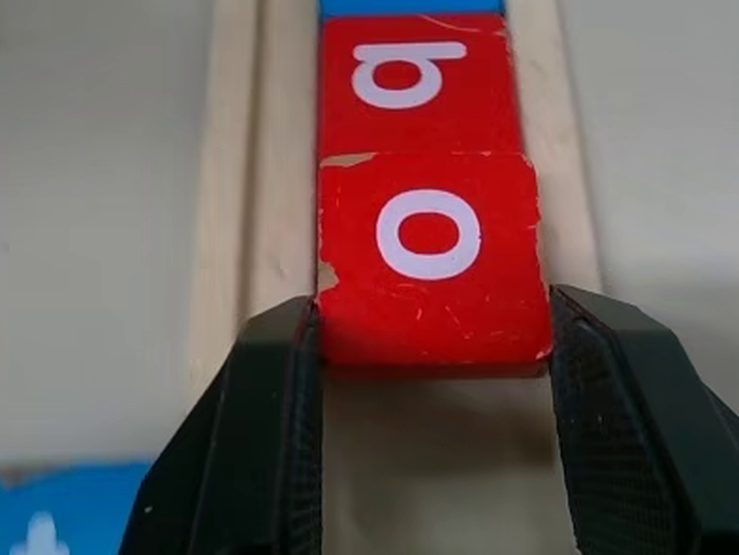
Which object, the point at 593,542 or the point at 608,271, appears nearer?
the point at 593,542

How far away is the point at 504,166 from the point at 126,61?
74 mm

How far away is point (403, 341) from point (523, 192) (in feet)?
0.089

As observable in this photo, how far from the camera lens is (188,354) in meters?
0.112

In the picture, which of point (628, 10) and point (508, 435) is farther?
point (628, 10)

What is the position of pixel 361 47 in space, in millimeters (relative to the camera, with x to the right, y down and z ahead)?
(-1, -38, 119)

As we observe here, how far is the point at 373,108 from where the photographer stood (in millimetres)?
111

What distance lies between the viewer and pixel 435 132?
108mm

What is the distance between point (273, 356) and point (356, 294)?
2.1 centimetres

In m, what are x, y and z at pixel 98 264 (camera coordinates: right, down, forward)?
(-0.043, -0.002, 0.118)

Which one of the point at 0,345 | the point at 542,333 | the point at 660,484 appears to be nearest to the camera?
the point at 660,484

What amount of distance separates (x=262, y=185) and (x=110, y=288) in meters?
0.029

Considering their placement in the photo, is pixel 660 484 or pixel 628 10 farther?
pixel 628 10

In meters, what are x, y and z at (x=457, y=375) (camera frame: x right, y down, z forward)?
(0.012, 0.013, 0.098)

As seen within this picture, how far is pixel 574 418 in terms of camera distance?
0.279 feet

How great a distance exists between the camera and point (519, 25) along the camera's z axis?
5.16 inches

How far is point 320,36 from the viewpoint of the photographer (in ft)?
0.411

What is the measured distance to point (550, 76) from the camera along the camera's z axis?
12.7 cm

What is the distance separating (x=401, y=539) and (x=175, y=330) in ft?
0.148

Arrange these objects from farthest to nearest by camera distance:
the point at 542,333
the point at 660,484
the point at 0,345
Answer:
the point at 0,345 → the point at 542,333 → the point at 660,484

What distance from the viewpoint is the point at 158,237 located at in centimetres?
11.9

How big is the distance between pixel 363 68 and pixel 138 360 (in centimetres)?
5.7

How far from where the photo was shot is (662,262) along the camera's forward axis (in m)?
0.115
